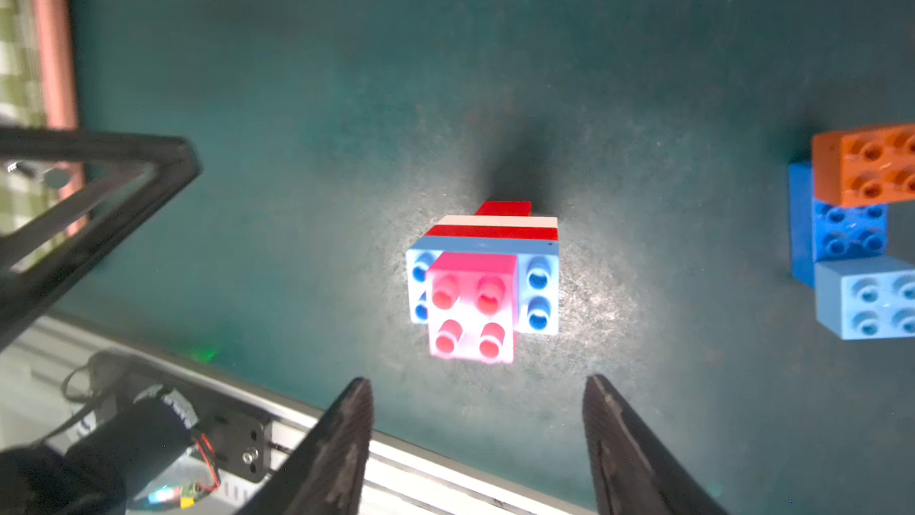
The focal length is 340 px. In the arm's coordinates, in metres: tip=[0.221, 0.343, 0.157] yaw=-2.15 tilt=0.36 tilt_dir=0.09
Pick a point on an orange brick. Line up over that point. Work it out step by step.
Orange brick: pixel (867, 162)
Going straight down, the gripper lands at: (485, 344)
Error right in the picture ≈ 0.158 m
Error up in the picture ≈ 0.059 m
Picture right, in the arm's axes = (cos(yaw), sin(yaw)) = (cos(-2.15), sin(-2.15)) = (-0.547, -0.837)
Picture up, in the arm's axes = (-sin(yaw), cos(yaw)) = (0.837, -0.547)
Move = error right * picture right + error up * picture up = 0.158 * (-0.547, -0.837) + 0.059 * (0.837, -0.547) = (-0.037, -0.165) m
Goal = tip + move = (0.221, 0.343) + (-0.037, -0.165) = (0.184, 0.178) m
Distance to move = sqrt((-0.037)^2 + (-0.165)^2) = 0.169 m
Lined up to begin with (within 0.02 m)? 0.169 >= 0.02, so no
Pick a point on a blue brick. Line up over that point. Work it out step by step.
Blue brick: pixel (871, 292)
Going straight down, the gripper lands at: (485, 344)
Error right in the picture ≈ 0.171 m
Error up in the picture ≈ 0.002 m
Picture right, in the arm's axes = (cos(yaw), sin(yaw)) = (cos(-2.15), sin(-2.15)) = (-0.547, -0.837)
Picture up, in the arm's axes = (-sin(yaw), cos(yaw)) = (0.837, -0.547)
Move = error right * picture right + error up * picture up = 0.171 * (-0.547, -0.837) + 0.002 * (0.837, -0.547) = (-0.092, -0.144) m
Goal = tip + move = (0.221, 0.343) + (-0.092, -0.144) = (0.129, 0.199) m
Distance to move = sqrt((-0.092)^2 + (-0.144)^2) = 0.171 m
Lined up to begin with (within 0.02 m)? 0.171 >= 0.02, so no
